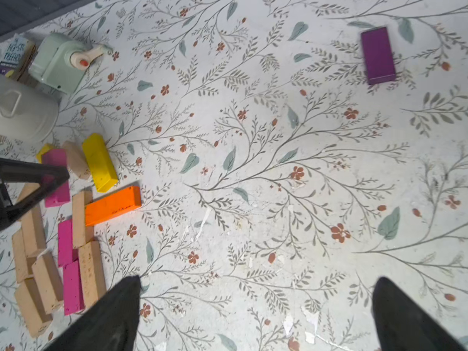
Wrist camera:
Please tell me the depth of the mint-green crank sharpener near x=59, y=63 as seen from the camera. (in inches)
17.5

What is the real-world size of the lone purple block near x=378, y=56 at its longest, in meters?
0.064

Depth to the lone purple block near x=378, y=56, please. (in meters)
0.299

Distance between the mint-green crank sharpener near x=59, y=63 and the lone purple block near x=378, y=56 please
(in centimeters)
50.0

